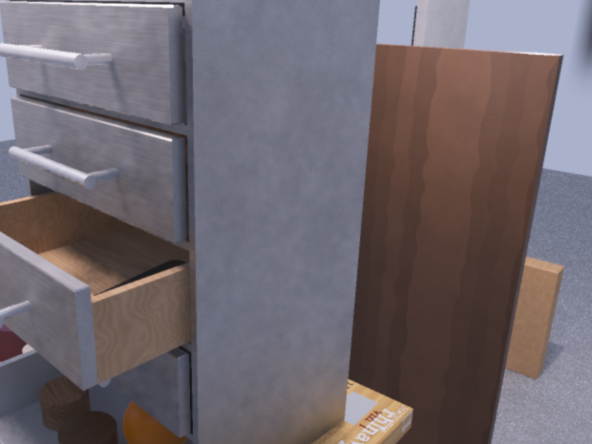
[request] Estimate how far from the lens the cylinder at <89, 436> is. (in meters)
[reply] 0.578 metres
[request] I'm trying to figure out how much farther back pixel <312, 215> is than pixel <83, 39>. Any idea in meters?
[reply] 0.088 metres
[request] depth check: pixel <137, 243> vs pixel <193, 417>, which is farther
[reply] Pixel <137, 243>
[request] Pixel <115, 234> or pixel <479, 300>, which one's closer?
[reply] Pixel <115, 234>
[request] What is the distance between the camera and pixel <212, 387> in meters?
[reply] 0.507 metres
